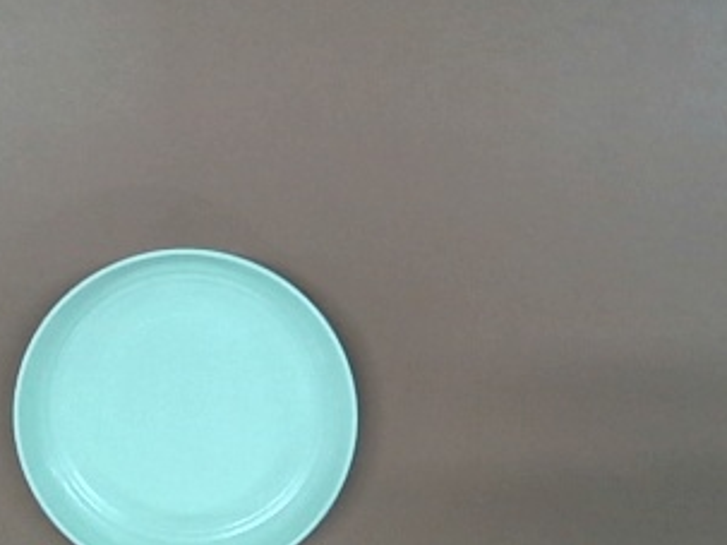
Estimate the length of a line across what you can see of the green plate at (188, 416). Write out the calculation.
Real size ≈ 20.0 cm
Edges: (13, 417), (358, 417)
Size in the image = 358 - 13 = 345 px
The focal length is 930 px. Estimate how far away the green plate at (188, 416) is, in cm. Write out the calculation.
Distance from the camera = focal length · real size / size in the image = 930 · 20.0 / 345 = 53.9 cm
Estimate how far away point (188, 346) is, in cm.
55.2
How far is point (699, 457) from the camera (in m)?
0.561
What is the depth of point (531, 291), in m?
0.550
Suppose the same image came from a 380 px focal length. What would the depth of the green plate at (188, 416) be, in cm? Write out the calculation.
Distance from the camera = focal length · real size / size in the image = 380 · 20.0 / 345 = 22.0 cm
